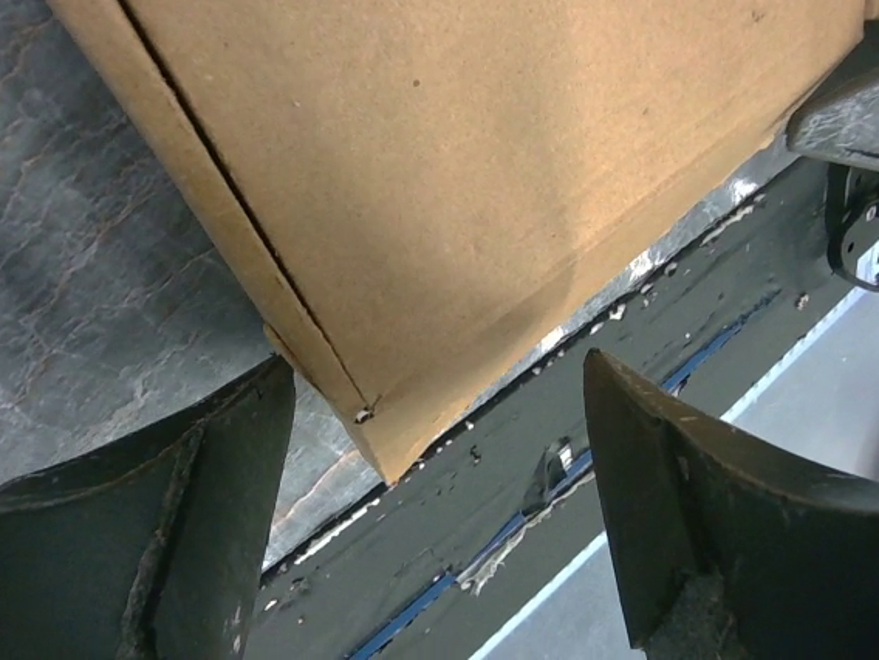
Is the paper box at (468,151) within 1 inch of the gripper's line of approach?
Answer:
nope
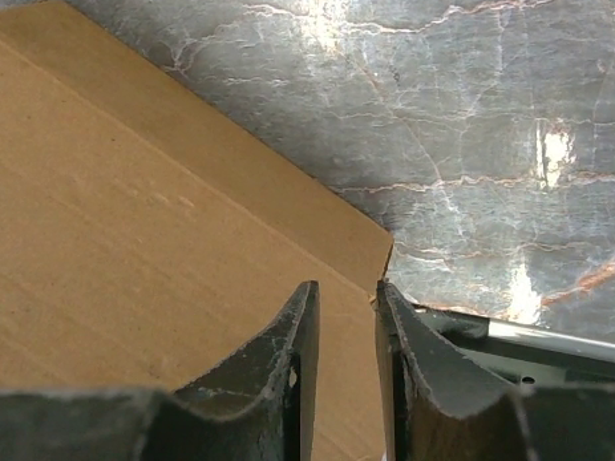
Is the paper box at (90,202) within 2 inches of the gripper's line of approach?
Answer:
nope
